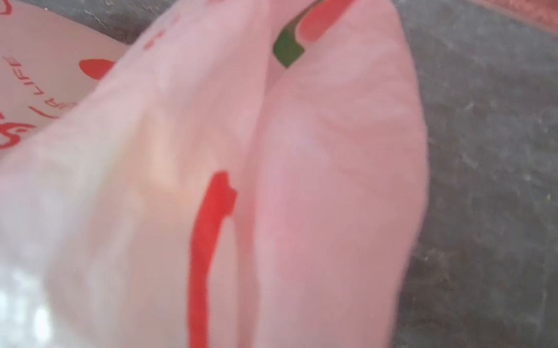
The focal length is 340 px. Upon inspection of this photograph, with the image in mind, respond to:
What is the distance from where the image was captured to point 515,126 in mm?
316

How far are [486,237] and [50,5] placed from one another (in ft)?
1.356

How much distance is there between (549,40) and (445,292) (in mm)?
246

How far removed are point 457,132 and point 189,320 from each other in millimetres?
269

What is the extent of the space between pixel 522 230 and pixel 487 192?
32mm

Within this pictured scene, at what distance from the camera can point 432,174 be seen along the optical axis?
0.954 feet

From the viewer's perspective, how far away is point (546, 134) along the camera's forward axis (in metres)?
0.317

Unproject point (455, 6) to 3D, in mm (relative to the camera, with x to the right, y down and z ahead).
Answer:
(163, -151, 350)

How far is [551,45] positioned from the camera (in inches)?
13.72

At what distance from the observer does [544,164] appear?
1.011ft

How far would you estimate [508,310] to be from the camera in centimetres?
26.7

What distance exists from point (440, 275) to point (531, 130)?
0.474 feet

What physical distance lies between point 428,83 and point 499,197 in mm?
99

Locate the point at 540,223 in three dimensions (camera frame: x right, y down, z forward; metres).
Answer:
(0.185, 0.032, 0.292)

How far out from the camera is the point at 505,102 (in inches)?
12.68

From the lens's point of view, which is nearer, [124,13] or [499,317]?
[499,317]

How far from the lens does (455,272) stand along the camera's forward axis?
0.270 meters

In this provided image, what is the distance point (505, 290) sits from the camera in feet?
0.890

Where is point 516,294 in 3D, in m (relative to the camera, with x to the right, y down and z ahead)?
(0.156, 0.075, 0.272)
